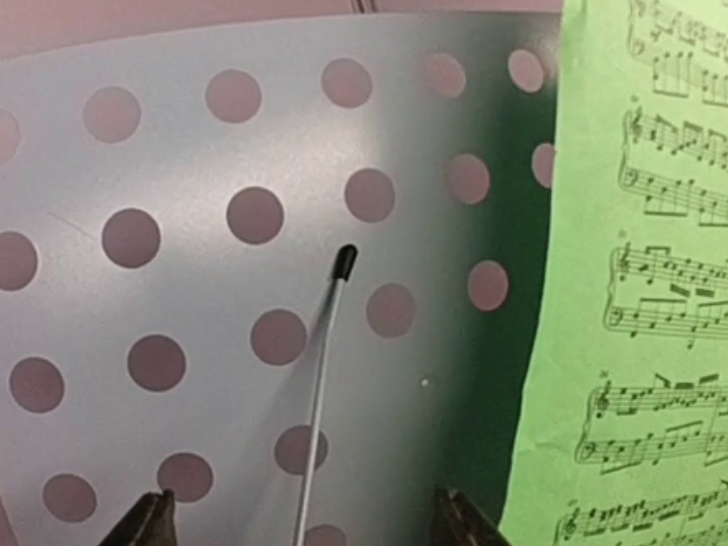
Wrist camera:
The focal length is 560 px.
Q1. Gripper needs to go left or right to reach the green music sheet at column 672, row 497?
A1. right

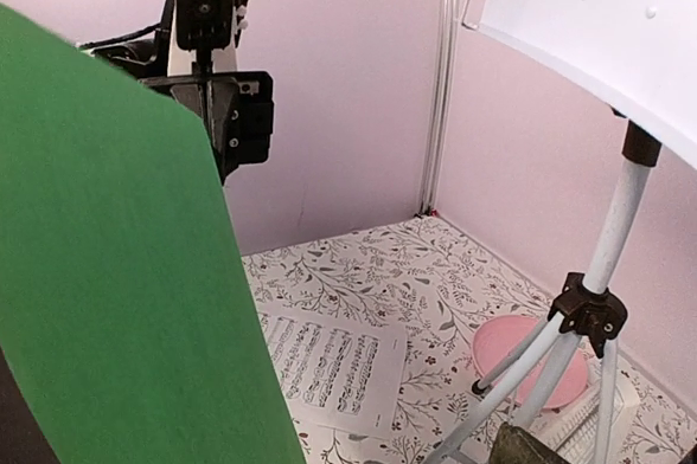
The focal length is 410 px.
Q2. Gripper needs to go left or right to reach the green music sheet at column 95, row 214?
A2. left

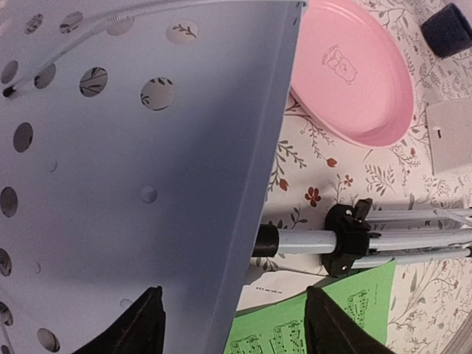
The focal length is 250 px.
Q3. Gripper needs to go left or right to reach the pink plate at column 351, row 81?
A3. right

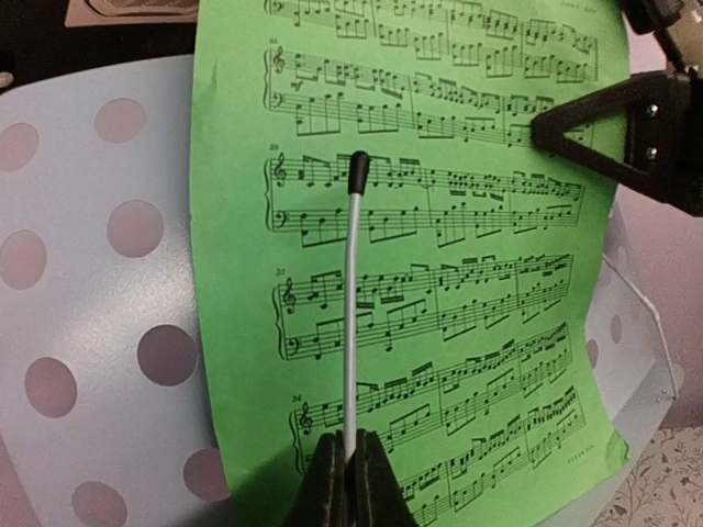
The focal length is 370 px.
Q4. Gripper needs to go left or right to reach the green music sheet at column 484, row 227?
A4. right

